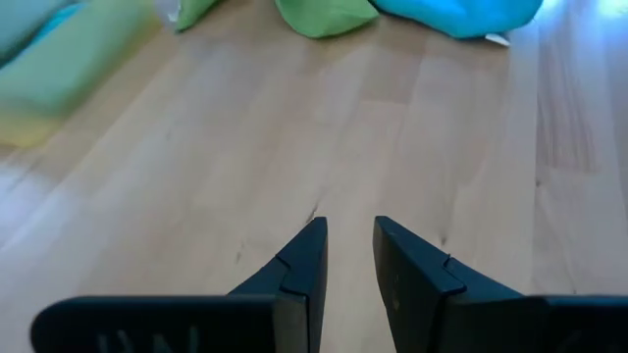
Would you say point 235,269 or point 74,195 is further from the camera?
point 74,195

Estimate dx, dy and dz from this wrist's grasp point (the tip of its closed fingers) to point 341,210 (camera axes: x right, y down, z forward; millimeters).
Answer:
(8, 2, 116)

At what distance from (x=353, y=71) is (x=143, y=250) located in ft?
0.785

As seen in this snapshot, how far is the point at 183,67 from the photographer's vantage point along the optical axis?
36.3 centimetres

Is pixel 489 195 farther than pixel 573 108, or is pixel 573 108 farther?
pixel 573 108

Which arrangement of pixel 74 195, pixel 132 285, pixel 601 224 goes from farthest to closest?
1. pixel 74 195
2. pixel 132 285
3. pixel 601 224

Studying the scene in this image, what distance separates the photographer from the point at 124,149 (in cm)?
30.0

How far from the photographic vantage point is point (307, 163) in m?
0.254

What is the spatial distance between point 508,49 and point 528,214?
17.2cm

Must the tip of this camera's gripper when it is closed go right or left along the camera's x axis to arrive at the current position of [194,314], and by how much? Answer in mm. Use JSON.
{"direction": "left", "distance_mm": 24}

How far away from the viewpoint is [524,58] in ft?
0.914

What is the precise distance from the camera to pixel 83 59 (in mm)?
354

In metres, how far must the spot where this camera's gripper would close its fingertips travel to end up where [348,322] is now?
0.098

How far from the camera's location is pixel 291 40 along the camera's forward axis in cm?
35.5

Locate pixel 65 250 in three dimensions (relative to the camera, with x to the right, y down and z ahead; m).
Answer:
(-0.197, 0.055, 0.246)

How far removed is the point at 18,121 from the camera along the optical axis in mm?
310

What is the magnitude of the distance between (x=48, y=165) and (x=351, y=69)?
311 mm

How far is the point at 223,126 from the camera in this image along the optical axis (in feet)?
0.969

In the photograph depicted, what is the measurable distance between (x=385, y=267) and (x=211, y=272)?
16.1 centimetres

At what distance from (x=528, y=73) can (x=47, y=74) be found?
18.27 inches

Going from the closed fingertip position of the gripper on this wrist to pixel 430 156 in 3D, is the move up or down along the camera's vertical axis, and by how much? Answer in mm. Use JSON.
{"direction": "up", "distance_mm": 37}

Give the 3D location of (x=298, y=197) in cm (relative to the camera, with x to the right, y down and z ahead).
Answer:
(-1.3, 1.3, 23.7)

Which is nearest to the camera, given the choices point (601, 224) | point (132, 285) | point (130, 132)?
point (601, 224)

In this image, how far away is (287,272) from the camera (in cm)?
6.7

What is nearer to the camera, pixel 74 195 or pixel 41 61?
pixel 74 195

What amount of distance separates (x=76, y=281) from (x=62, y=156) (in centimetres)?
14.8

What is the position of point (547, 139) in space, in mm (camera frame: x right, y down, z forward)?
(167, -29, 229)
